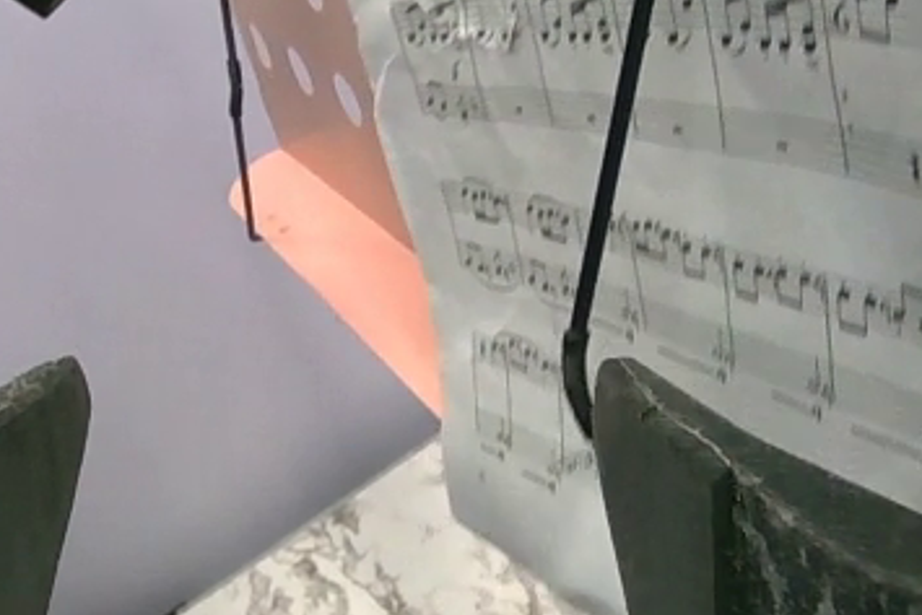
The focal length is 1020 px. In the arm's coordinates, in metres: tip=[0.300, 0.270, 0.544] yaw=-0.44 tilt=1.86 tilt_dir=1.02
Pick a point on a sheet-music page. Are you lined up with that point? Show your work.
Sheet-music page: pixel (899, 240)
Where the gripper would land, going straight down: below the picture
Gap right in the picture ≈ 0.082 m
Gap up in the picture ≈ 0.007 m
Picture right, in the arm's axes = (cos(yaw), sin(yaw)) = (cos(-0.44), sin(-0.44)) = (0.905, -0.426)
Picture up, in the arm's axes = (-sin(yaw), cos(yaw)) = (0.426, 0.905)
Move = gap right × picture right + gap up × picture up = 0.082 × (0.905, -0.426) + 0.007 × (0.426, 0.905) = (0.077, -0.029) m
New position = tip + move = (0.300, 0.270) + (0.077, -0.029) = (0.377, 0.241) m
Length of the move = √(0.077² + (-0.029)²) = 0.082 m
Lined up (within 0.02 m)? 0.082 ≥ 0.02, so no
